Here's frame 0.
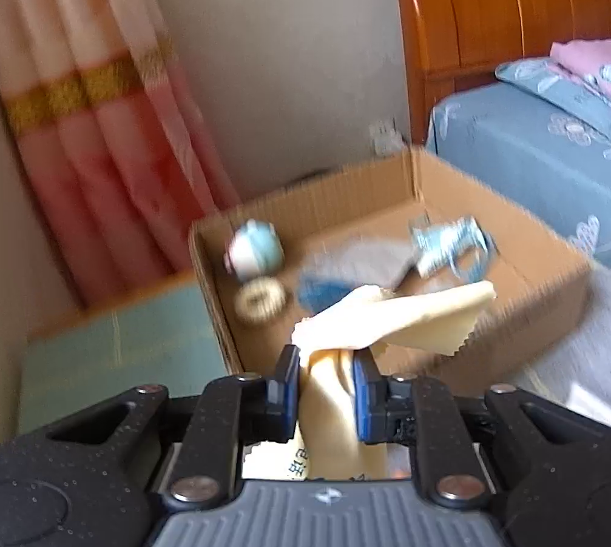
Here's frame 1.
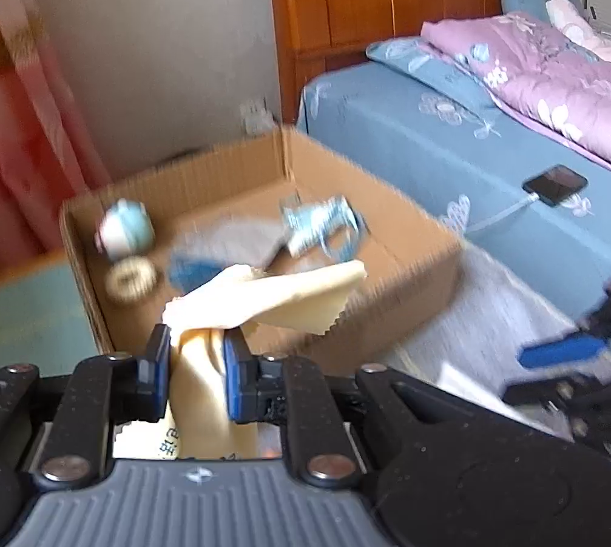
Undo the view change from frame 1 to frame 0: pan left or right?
Right.
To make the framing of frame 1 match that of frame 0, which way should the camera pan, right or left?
Left.
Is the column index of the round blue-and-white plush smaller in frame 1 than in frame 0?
Yes.
